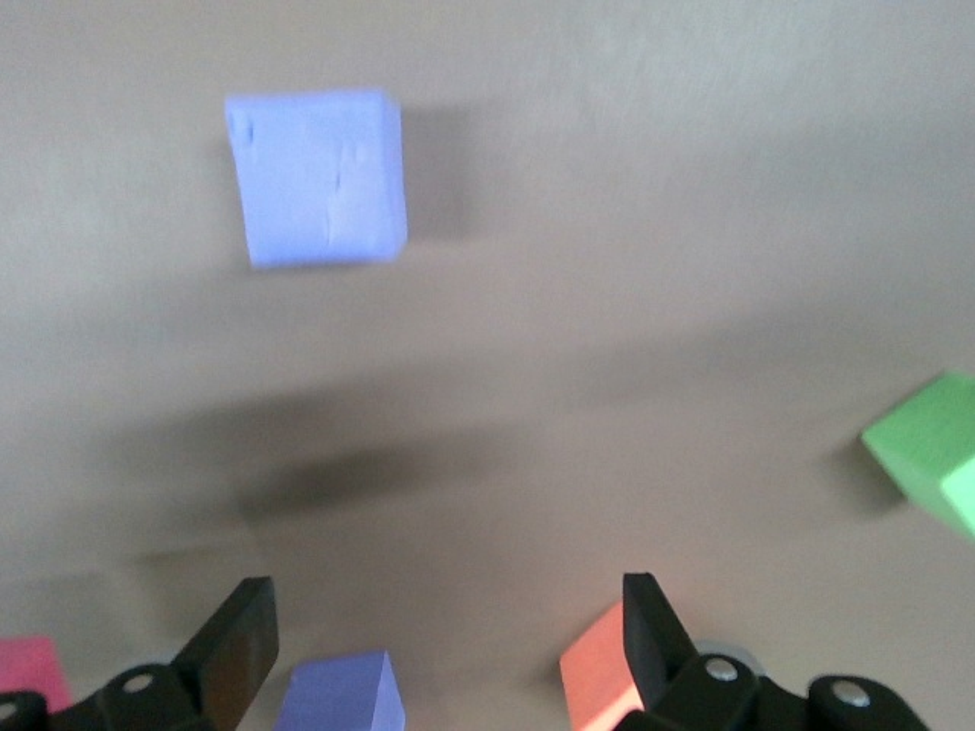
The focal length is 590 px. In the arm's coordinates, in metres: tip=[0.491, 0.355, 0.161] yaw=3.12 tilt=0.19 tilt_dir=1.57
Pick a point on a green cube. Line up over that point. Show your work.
Green cube: at (928, 450)
Spot straight below the gripper: (466, 390)
Offset right in the image ≈ 0.238 m
Offset up in the image ≈ -0.025 m
Image right, in the arm's axes = (cos(yaw), sin(yaw)) = (cos(3.12), sin(3.12)) = (-1.000, 0.022)
Image up, in the arm's axes = (-sin(yaw), cos(yaw)) = (-0.022, -1.000)
Move = offset right × image right + offset up × image up = 0.238 × (-1.000, 0.022) + (-0.025) × (-0.022, -1.000) = (-0.237, 0.030) m
New position = tip + move = (0.491, 0.355) + (-0.237, 0.030) = (0.254, 0.385) m
Distance to move = √((-0.237)² + 0.030²) = 0.239 m
Already lined up (within 0.02 m)? 0.239 ≥ 0.02, so no
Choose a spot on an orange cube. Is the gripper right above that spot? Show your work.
Orange cube: at (594, 678)
Spot straight below the gripper: (466, 390)
Offset right in the image ≈ 0.073 m
Offset up in the image ≈ -0.168 m
Image right, in the arm's axes = (cos(yaw), sin(yaw)) = (cos(3.12), sin(3.12)) = (-1.000, 0.022)
Image up, in the arm's axes = (-sin(yaw), cos(yaw)) = (-0.022, -1.000)
Move = offset right × image right + offset up × image up = 0.073 × (-1.000, 0.022) + (-0.168) × (-0.022, -1.000) = (-0.069, 0.170) m
New position = tip + move = (0.491, 0.355) + (-0.069, 0.170) = (0.422, 0.525) m
Distance to move = √((-0.069)² + 0.170²) = 0.183 m
Lined up (within 0.02 m)? 0.183 ≥ 0.02, so no
